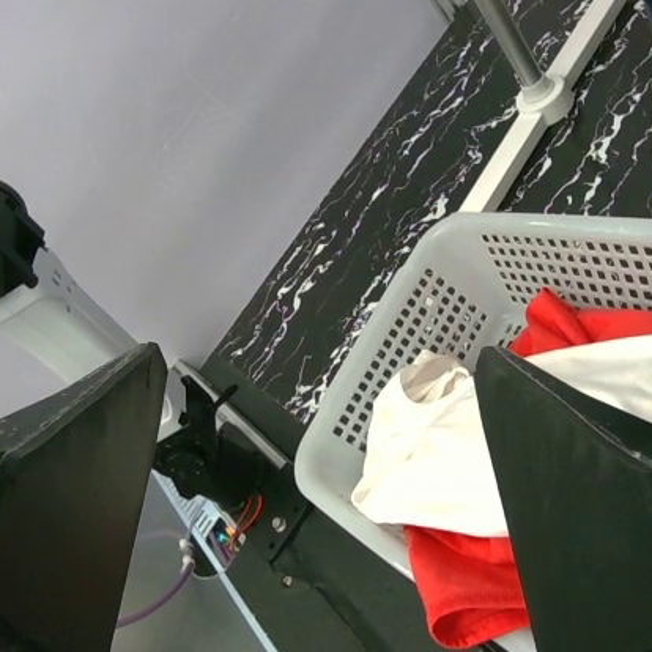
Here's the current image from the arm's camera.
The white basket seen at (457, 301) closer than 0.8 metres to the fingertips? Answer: yes
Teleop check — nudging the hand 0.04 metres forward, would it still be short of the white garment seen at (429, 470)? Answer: yes
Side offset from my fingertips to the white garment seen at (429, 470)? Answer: Estimate: 6.9 centimetres right.
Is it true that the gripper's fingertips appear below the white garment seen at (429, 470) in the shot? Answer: No.
